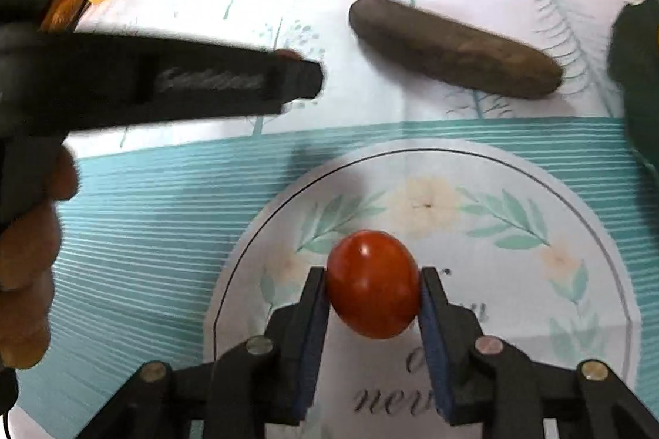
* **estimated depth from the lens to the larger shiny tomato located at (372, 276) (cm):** 10.5
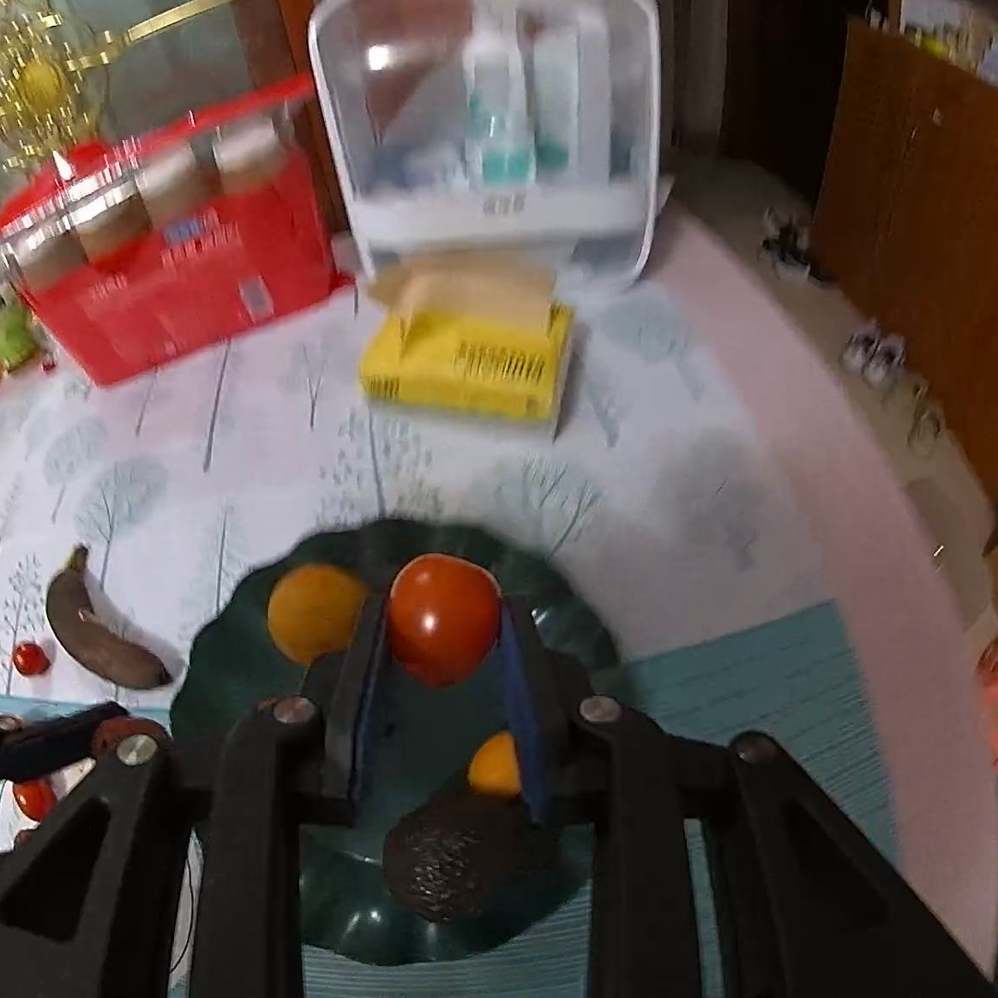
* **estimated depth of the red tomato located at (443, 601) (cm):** 10.5
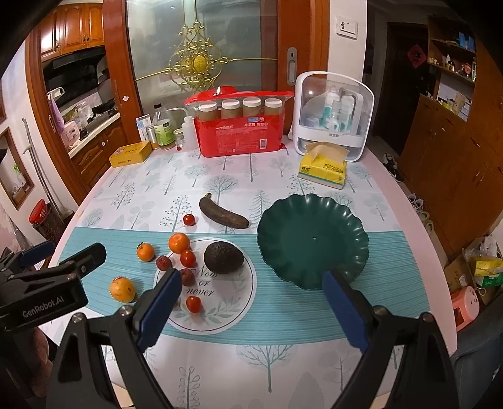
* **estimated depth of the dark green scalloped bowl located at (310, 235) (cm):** 39.0
